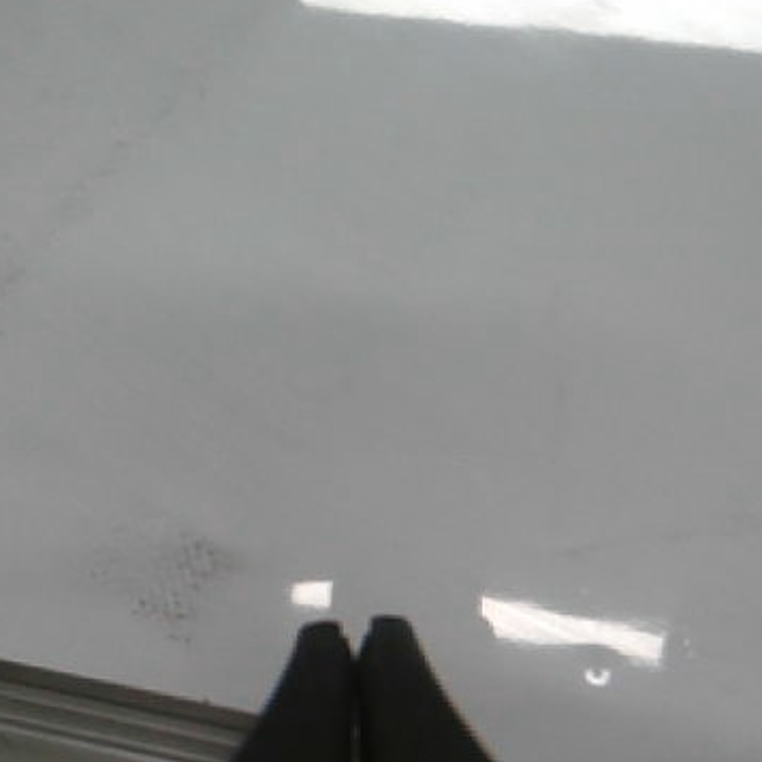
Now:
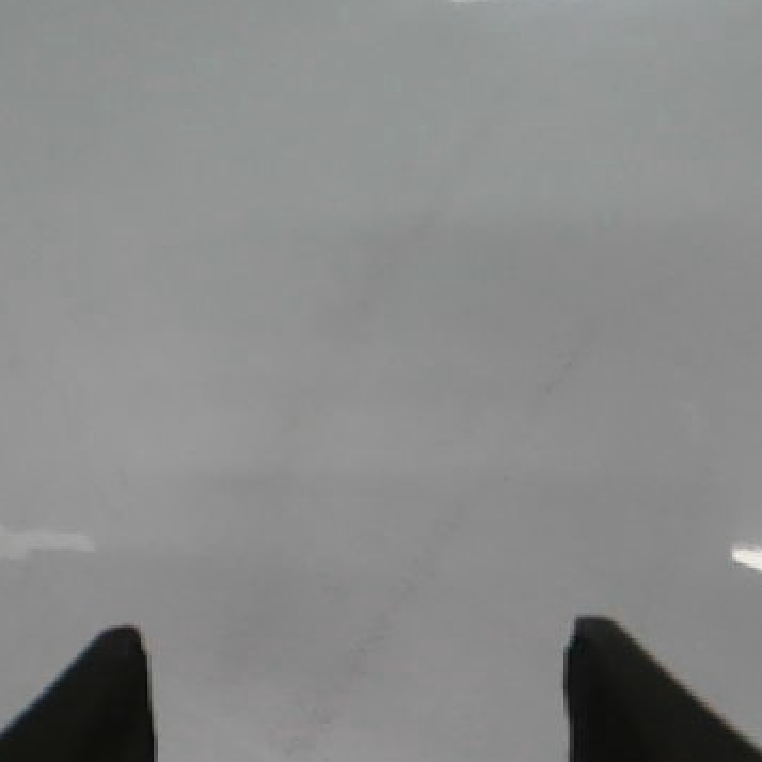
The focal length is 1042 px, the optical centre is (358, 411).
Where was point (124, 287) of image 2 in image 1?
out of view
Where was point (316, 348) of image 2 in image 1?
out of view
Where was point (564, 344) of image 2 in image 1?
out of view
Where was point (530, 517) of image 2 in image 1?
[343, 37]
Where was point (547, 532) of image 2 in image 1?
[362, 59]
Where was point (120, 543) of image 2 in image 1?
out of view
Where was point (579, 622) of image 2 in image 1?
on the gripper
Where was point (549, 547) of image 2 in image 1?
[362, 79]
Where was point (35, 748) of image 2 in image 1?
on the gripper
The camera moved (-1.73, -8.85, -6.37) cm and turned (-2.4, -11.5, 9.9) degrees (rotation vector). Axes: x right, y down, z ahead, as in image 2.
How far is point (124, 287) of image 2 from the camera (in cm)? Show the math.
Match in image 1: out of view, so can't triangulate
Estimated depth ≈ 24.8 cm
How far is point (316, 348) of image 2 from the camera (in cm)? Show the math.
Match in image 1: out of view, so can't triangulate
Estimated depth ≈ 23.4 cm
